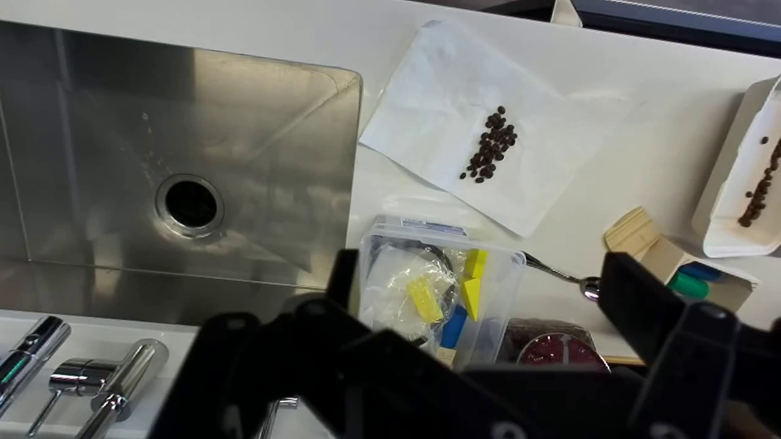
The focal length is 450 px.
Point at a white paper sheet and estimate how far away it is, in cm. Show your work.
Pixel: (421, 110)
Edges: (397, 66), (578, 169)
Size in pixels = sqrt((578 - 397)**2 + (169 - 66)**2) = 208 px
Actual size ~ 27.7 cm
Depth = focal length * actual size / size in pixels = 450 * 27.7 / 208 = 59.9 cm
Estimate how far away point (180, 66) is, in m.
0.532
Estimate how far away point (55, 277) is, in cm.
64.1
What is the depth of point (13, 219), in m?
0.605
